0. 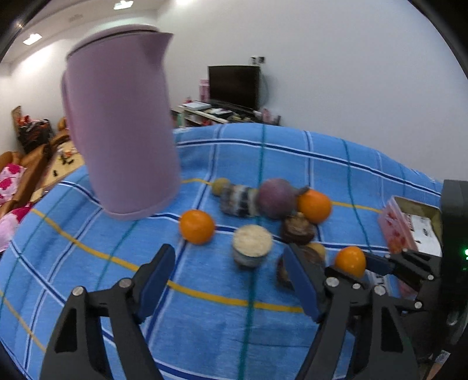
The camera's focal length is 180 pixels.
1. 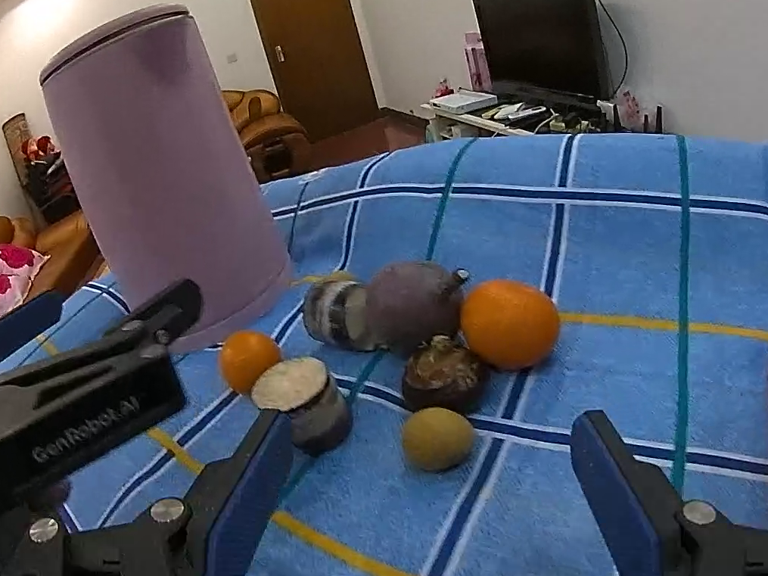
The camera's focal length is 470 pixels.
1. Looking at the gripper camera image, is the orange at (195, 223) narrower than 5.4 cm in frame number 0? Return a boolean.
true
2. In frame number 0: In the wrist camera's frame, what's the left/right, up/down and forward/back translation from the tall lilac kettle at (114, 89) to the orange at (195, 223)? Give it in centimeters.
right: 7.8, down: 13.4 and forward: 5.9
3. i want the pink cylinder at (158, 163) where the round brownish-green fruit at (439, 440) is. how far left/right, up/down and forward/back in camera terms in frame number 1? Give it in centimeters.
right: 17.2, down: 13.8 and back: 6.7
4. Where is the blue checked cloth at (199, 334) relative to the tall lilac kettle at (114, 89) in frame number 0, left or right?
right
